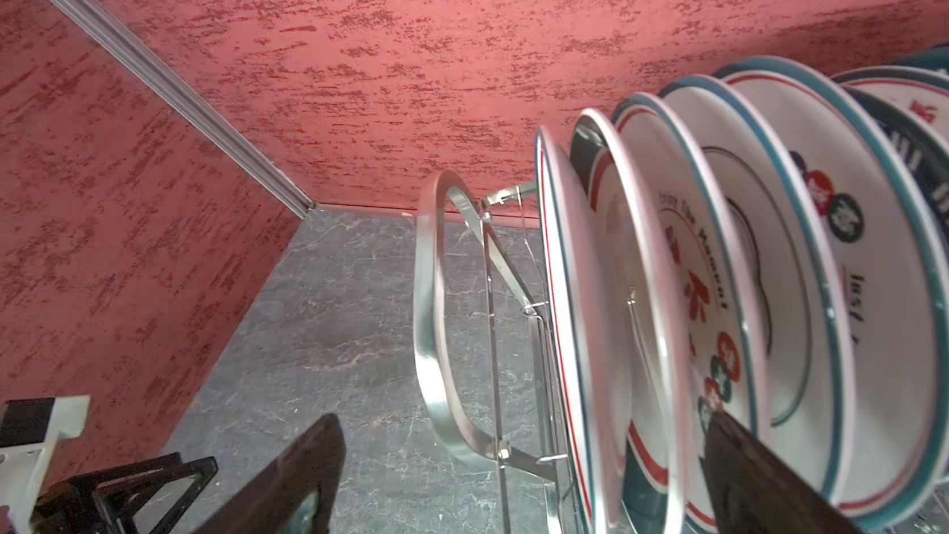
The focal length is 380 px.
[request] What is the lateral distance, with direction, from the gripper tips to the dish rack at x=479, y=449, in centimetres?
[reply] 2.0 centimetres to the left.
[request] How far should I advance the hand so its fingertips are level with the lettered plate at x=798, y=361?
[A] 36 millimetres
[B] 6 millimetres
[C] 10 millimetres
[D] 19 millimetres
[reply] A
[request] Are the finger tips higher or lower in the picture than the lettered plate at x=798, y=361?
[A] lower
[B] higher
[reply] A
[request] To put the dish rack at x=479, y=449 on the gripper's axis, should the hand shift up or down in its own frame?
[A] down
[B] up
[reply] A
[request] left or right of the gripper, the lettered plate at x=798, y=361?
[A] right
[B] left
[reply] A
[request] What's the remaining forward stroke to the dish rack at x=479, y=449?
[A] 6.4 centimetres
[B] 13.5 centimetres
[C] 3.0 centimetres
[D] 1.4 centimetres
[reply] A
